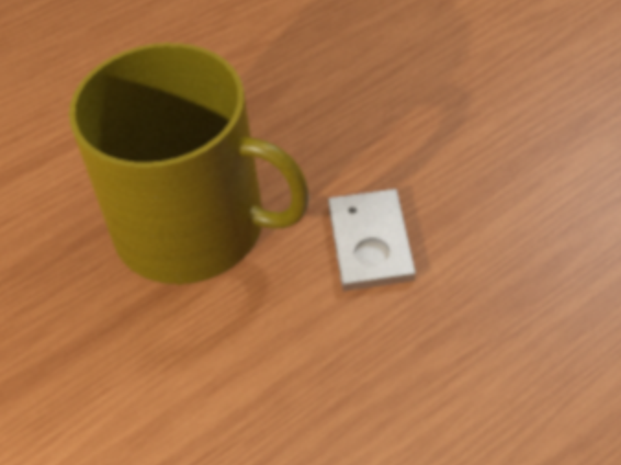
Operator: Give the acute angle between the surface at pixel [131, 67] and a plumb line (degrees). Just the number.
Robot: 0
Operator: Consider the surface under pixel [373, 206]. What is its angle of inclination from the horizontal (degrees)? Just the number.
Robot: 0
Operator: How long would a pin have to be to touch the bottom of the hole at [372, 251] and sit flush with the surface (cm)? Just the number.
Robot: 0.5
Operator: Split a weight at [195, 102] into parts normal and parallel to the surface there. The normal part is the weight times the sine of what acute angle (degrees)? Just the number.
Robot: 0
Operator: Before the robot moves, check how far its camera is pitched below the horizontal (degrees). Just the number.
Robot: 53
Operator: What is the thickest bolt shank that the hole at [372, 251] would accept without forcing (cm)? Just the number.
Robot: 2.1
